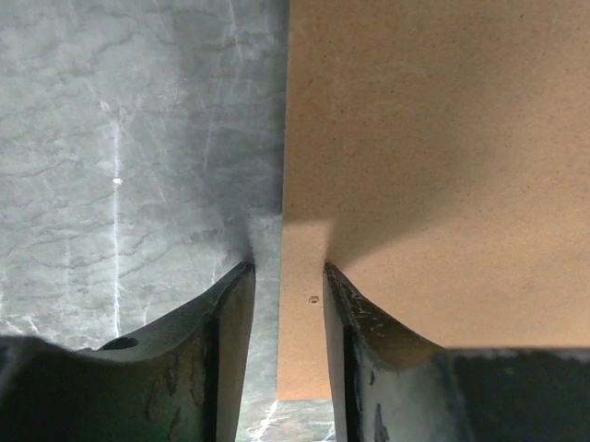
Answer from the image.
Which one's nearer, the board at pixel [487, 138] or the spot at [241, 265]? -> board at pixel [487, 138]
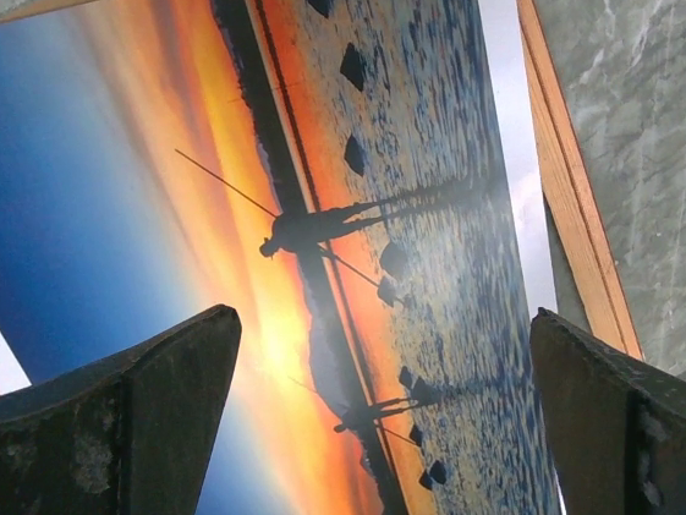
Which one's nearer, the frame rail at pixel [571, 214] or the spot at [561, 423]? -> spot at [561, 423]
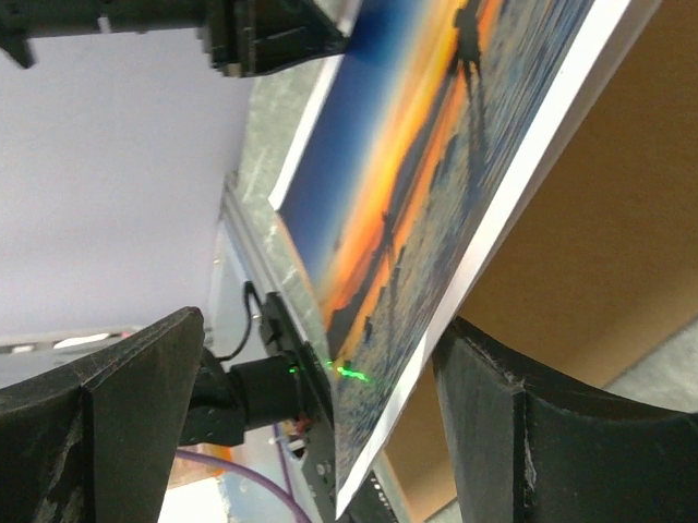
Which one's nearer, the spot at [656, 158] or the spot at [216, 323]? -> spot at [656, 158]
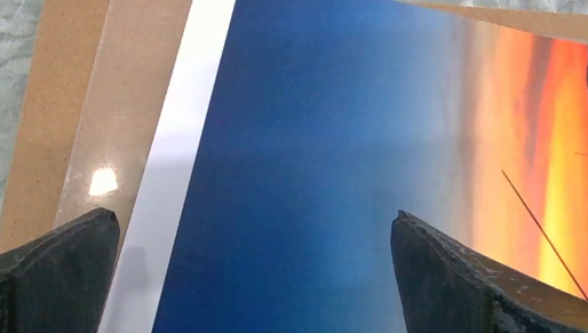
Which one's nearer, the spot at [13, 312] or the spot at [371, 160]? -> spot at [13, 312]
